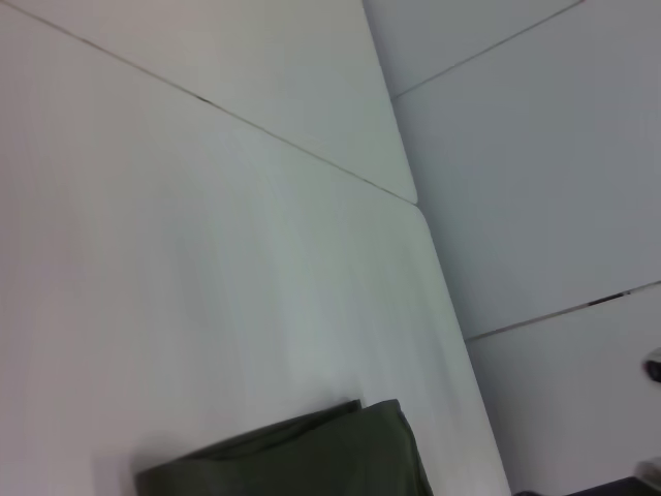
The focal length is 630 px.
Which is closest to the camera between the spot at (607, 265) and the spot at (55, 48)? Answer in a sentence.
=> The spot at (55, 48) is the nearer one.
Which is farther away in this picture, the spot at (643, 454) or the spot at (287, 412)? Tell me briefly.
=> Farther: the spot at (643, 454)
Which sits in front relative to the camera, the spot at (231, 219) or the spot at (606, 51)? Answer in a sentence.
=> It's the spot at (231, 219).
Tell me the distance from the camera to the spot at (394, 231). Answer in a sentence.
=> It's 771 mm away.
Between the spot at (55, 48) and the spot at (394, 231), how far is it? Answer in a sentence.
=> They're about 474 mm apart.
